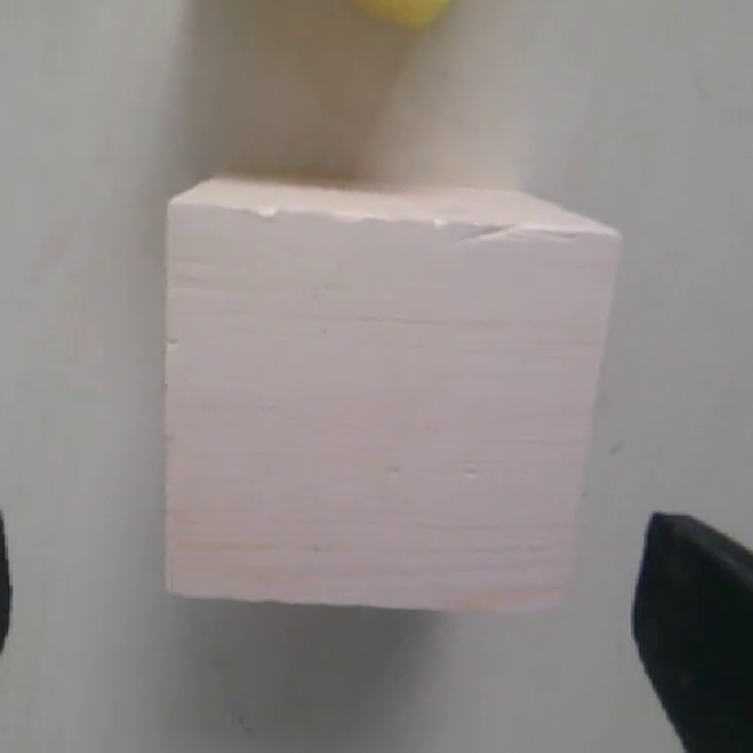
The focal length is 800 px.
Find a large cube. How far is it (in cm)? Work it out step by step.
Pixel: (386, 350)
Endpoints: (168, 387), (592, 405)
Apparent size = sqrt((592 - 168)^2 + (405 - 387)^2) = 424 px
Actual size ≈ 7.9 cm
Distance from the camera = focal length * actual size / apparent size = 800 * 7.9 / 424 = 14.9 cm
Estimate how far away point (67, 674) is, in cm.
26.3
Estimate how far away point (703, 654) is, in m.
0.102
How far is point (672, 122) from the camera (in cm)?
21.0
